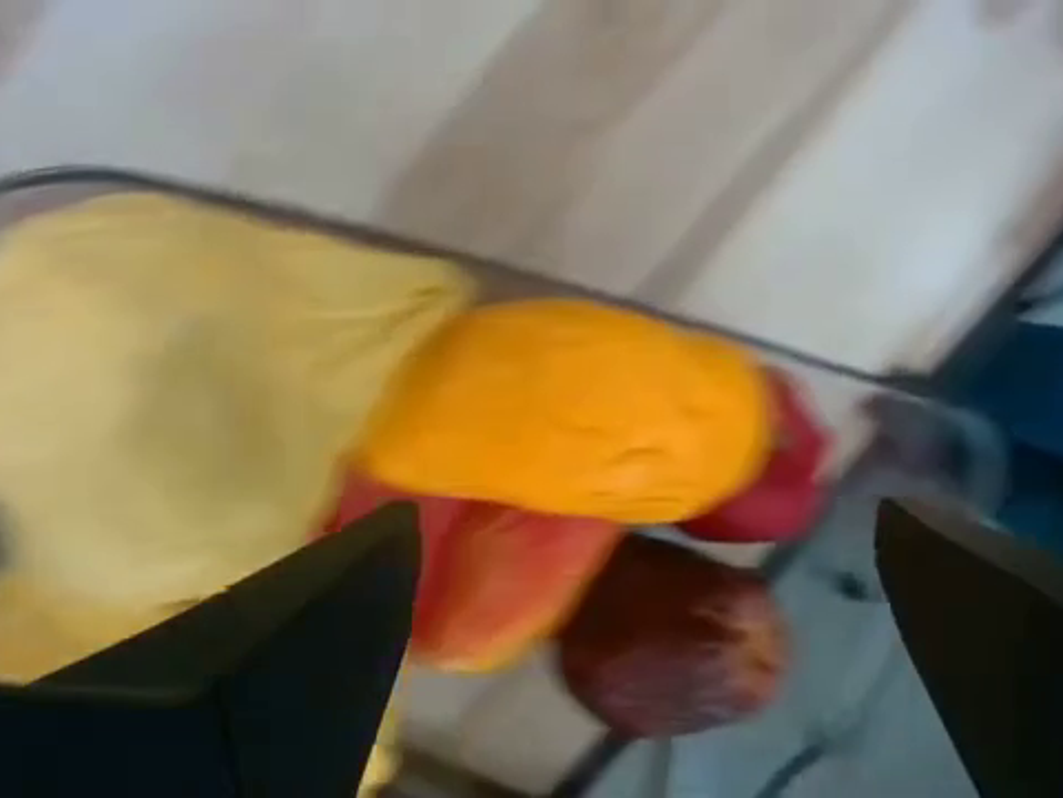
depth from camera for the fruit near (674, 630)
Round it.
Close to 9 inches.
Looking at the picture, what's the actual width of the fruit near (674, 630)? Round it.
Best guess: 3 inches.
